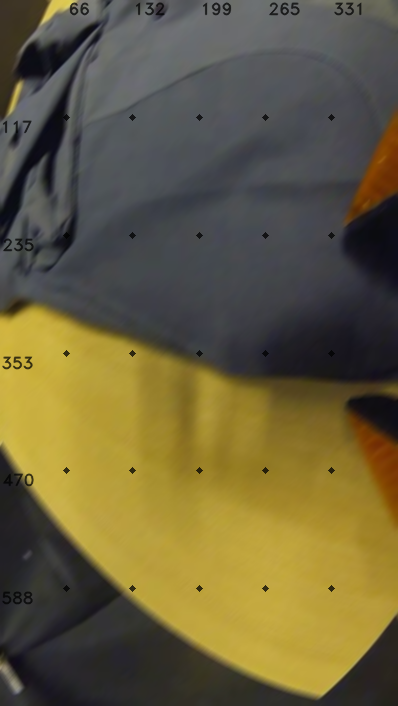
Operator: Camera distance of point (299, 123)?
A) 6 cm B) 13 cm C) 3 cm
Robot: B
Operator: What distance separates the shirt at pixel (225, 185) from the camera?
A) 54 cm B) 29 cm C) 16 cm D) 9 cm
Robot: C
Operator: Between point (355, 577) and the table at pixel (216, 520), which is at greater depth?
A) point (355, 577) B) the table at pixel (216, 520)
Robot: B
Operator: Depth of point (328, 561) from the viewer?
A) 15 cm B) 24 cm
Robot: A
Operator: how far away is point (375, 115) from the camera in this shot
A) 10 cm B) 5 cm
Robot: A
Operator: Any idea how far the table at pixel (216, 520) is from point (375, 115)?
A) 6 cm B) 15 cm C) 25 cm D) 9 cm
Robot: C
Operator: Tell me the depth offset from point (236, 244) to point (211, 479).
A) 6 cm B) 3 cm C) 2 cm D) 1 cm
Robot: B
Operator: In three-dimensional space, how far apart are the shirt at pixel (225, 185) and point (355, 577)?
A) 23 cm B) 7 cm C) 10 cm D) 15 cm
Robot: A
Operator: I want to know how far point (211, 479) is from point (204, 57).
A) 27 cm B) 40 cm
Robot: A
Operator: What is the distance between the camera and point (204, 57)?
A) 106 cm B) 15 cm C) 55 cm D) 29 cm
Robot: B
